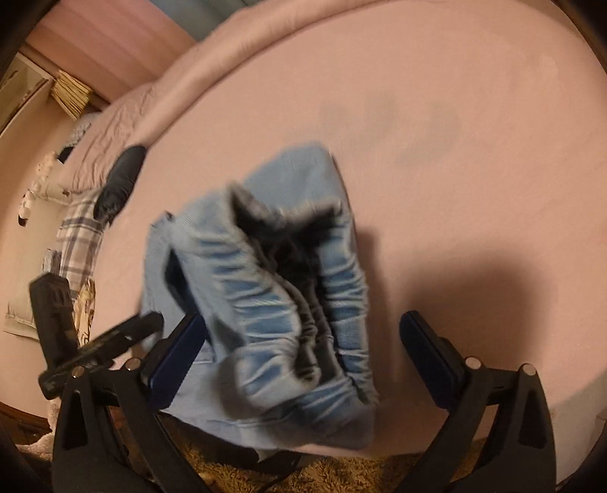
Operator: Next: the surface at x=144, y=160 or the pants at x=273, y=288, which is closer to the camera?
Robot: the pants at x=273, y=288
Operator: I need the actual distance from the pants at x=273, y=288 to the surface at x=391, y=105, not the on-screen one. Round it.
Robot: about 18cm
Operator: From the surface at x=491, y=340, how far is the surface at x=346, y=201? Round it.
Robot: about 13cm
Operator: Find the distance between the surface at x=390, y=313 and the camera. Round it.
Robot: about 12cm
Operator: Give the depth of the surface at x=391, y=105 relative to the camera. Round it.
Robot: about 17cm
Operator: Give the 3D distance separating the surface at x=390, y=313 and the surface at x=144, y=160. Round it.
Robot: about 79cm
